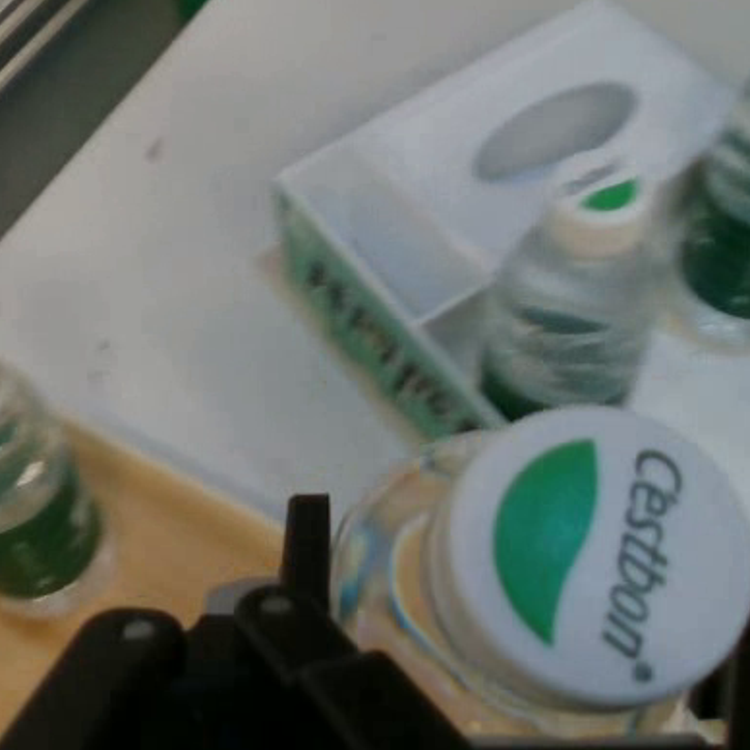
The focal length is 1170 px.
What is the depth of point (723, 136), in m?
0.464
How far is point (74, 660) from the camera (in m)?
0.126
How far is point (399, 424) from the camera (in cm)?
55.6
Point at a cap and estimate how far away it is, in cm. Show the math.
Pixel: (594, 571)
Edges: (516, 693), (675, 435)
Apparent span = √((675 - 516)² + (693 - 435)²) = 303 px
Physical span ≈ 3.7 cm
Distance from the camera = focal length × physical span / apparent span = 1170 × 3.7 / 303 = 14.3 cm
